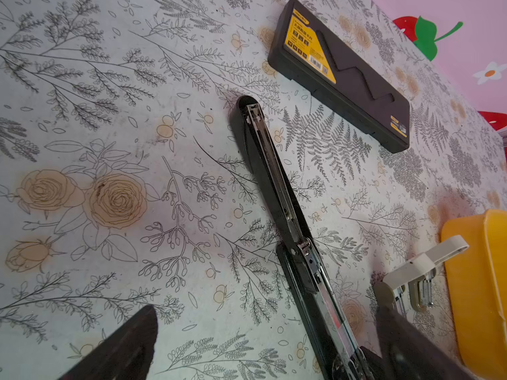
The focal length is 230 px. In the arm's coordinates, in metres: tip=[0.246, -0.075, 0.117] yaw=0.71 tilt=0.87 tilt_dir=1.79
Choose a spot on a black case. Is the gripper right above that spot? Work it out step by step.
Black case: at (361, 97)
Going straight down, the gripper lands at: (201, 287)
Gap right in the picture ~ 0.196 m
Gap up in the picture ~ 0.220 m
Picture right, in the arm's axes = (cos(yaw), sin(yaw)) = (cos(0.71), sin(0.71)) = (0.758, 0.652)
Picture up, in the arm's axes = (-sin(yaw), cos(yaw)) = (-0.652, 0.758)
Move = gap right * picture right + gap up * picture up = 0.196 * (0.758, 0.652) + 0.220 * (-0.652, 0.758) = (0.005, 0.295) m
New position = tip + move = (0.246, -0.075) + (0.005, 0.295) = (0.251, 0.220) m
Length of the move = sqrt(0.005**2 + 0.295**2) = 0.295 m
Lined up (within 0.02 m)? 0.295 >= 0.02, so no
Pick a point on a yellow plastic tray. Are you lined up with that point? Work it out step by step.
Yellow plastic tray: at (502, 338)
Going straight down, the gripper lands at: (201, 287)
Gap right in the picture ~ 0.381 m
Gap up in the picture ~ -0.077 m
Picture right, in the arm's axes = (cos(yaw), sin(yaw)) = (cos(0.71), sin(0.71)) = (0.758, 0.652)
Picture up, in the arm's axes = (-sin(yaw), cos(yaw)) = (-0.652, 0.758)
Move = gap right * picture right + gap up * picture up = 0.381 * (0.758, 0.652) + (-0.077) * (-0.652, 0.758) = (0.339, 0.190) m
New position = tip + move = (0.246, -0.075) + (0.339, 0.190) = (0.585, 0.115) m
Length of the move = sqrt(0.339**2 + 0.190**2) = 0.389 m
Lined up (within 0.02 m)? 0.389 >= 0.02, so no
